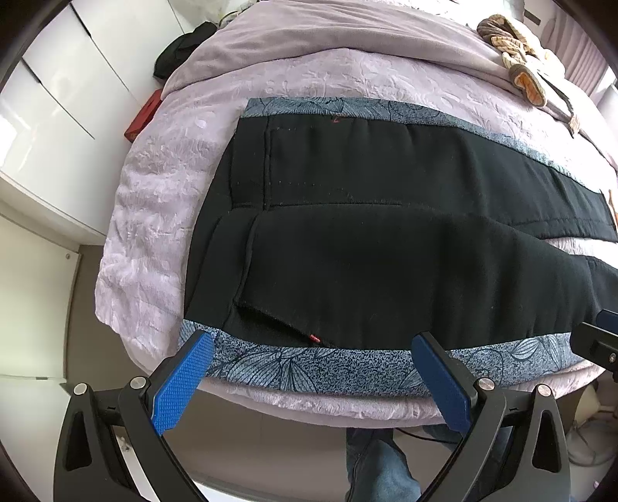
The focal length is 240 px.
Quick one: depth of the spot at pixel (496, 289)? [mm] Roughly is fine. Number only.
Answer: 154
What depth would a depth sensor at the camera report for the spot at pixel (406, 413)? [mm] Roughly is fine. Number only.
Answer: 164
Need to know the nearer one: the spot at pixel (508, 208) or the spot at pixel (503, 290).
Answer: spot at pixel (503, 290)
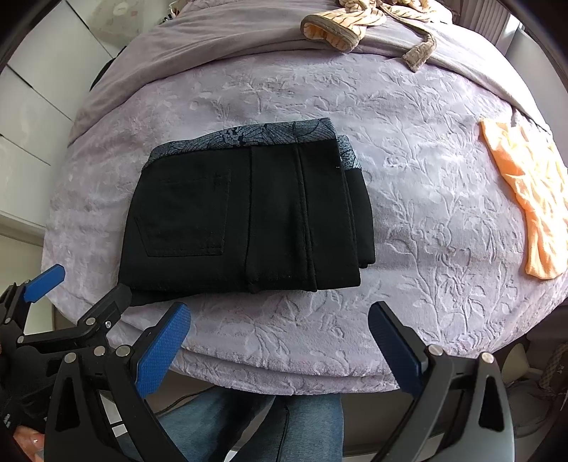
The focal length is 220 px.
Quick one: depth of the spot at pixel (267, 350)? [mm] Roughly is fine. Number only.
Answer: 219
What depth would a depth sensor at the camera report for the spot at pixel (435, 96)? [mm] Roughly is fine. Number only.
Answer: 267
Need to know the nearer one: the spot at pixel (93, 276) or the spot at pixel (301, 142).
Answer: spot at pixel (301, 142)
